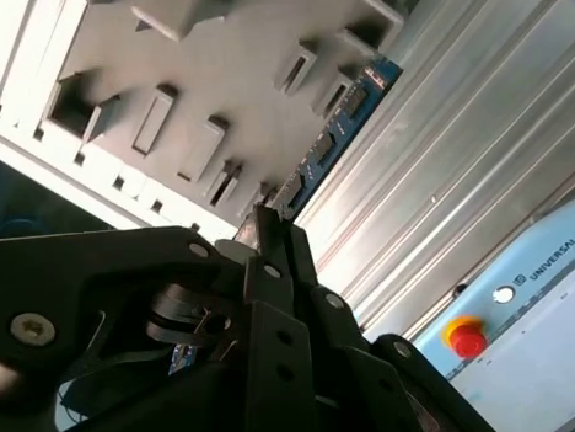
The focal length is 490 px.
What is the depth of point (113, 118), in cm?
40.3
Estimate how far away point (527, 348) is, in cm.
45.0
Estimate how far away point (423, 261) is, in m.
0.449
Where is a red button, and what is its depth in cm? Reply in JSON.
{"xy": [468, 342], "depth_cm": 42.1}
